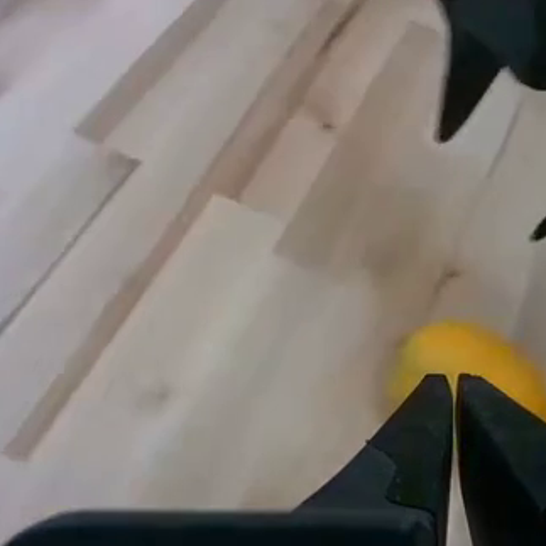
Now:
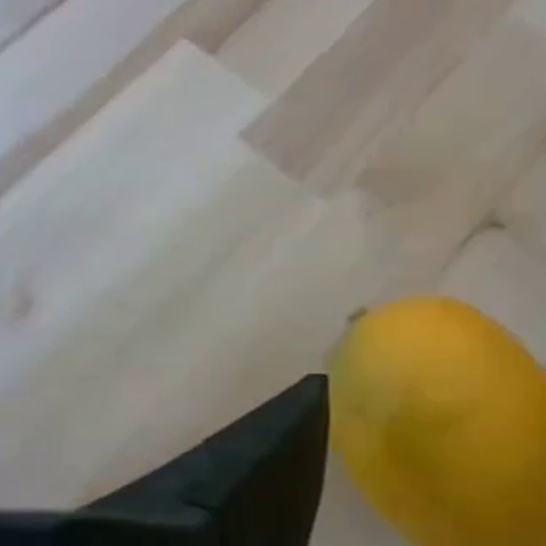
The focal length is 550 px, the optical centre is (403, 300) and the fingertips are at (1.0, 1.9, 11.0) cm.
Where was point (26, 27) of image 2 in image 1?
[101, 206]
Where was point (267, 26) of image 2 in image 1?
[269, 175]
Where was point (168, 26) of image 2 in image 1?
[201, 186]
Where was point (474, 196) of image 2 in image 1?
[434, 260]
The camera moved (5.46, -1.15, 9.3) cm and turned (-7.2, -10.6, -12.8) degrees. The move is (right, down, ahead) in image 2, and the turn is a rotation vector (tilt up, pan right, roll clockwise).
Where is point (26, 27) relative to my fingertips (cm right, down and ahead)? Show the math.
Match in image 1: (101, 206)
Lens distortion: small
With the camera's turn undone = (101, 206) rotated by (7.2, 10.6, 12.8) degrees = (248, 91)
Shift in x = 248 − 26 = 222 px
Pixels from centre = 248 − 403 = -155 px
Depth = (focal length × move right − pixels from centre × move ahead) ÷ shift = (550 × 5.46 − (-155) × 9.3) ÷ 222 = (3003 − (-1441.5)) ÷ 222 = 4444.5 ÷ 222 = 20.0 cm
Right of the camera ≈ -13.9 cm
Down from the camera ≈ -10.1 cm
From the fingertips = (right, down, depth) − fingertips = (-13.9, -10.1, 20.0) − (1.0, 1.9, 11.0) = (-14.9, -12.0, 9.0) cm
Is that point where the fingertips would close? no
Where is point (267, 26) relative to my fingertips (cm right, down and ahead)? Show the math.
Match in image 1: (269, 175)
Lens distortion: small
With the camera's turn undone = (269, 175) rotated by (7.2, 10.6, 12.8) degrees = (408, 88)
Shift in x = 408 − 267 = 141 px
Pixels from centre = 408 − 403 = 5 px
Depth = (focal length × move right − pixels from centre × move ahead) ÷ shift = (550 × 5.46 − 5 × 9.3) ÷ 141 = (3003 − 46.5) ÷ 141 = 2956.5 ÷ 141 = 21.0 cm
Right of the camera = (x − centre x) × depth ÷ focal length = (267 − 403) × 21.0 ÷ 550 = -5.2 cm
Down from the camera = (y − centre y) × depth ÷ focal length = (26 − 300) × 21.0 ÷ 550 = -10.5 cm
From the fingertips = (right, down, depth) − fingertips = (-5.2, -10.5, 21.0) − (1.0, 1.9, 11.0) = (-6.2, -12.4, 10.0) cm
Is that point where the fingertips would close? no
